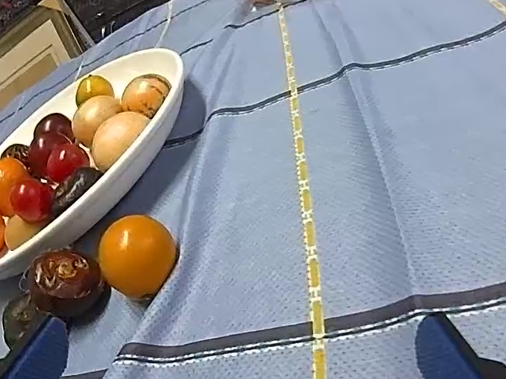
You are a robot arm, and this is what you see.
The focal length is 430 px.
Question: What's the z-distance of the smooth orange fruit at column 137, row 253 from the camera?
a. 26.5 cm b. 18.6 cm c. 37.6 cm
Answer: b. 18.6 cm

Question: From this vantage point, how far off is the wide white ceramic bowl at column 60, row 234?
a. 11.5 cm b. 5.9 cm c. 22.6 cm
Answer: c. 22.6 cm

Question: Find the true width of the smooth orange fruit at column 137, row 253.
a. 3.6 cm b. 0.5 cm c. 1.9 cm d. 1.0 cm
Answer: a. 3.6 cm

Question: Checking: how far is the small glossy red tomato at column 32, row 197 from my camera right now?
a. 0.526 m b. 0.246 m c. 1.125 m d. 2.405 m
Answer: b. 0.246 m

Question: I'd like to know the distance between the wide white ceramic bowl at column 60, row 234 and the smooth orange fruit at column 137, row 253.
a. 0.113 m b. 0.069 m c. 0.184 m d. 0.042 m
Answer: b. 0.069 m

